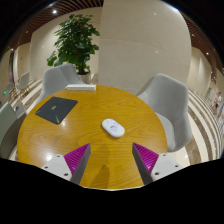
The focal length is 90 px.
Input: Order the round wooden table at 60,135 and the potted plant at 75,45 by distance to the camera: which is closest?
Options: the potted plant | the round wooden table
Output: the round wooden table
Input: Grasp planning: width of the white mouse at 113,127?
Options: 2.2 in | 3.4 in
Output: 2.2 in
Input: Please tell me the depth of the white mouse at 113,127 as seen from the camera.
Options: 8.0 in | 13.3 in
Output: 13.3 in
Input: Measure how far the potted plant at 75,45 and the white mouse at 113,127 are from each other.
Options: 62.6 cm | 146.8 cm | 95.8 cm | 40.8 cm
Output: 146.8 cm
